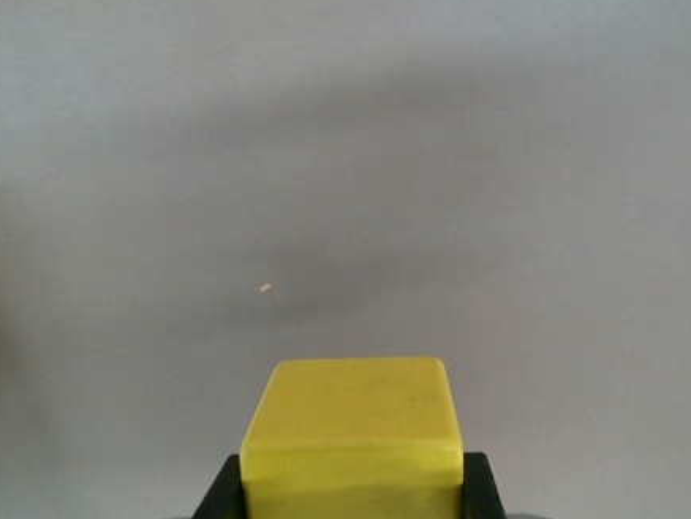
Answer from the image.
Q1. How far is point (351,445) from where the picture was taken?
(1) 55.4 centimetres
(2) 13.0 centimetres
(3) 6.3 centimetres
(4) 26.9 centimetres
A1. 2

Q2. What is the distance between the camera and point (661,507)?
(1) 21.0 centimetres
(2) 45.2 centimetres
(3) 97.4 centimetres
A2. 2

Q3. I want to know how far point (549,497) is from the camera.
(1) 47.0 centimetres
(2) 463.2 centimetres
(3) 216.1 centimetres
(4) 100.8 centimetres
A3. 1

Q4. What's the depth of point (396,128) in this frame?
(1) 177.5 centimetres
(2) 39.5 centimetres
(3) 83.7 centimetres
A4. 2

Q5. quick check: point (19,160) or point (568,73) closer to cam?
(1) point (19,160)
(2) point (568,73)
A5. 2

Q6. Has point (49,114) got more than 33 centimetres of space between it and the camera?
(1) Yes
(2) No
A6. 1

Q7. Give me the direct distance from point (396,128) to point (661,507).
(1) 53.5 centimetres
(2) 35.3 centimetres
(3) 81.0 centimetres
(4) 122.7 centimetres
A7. 2

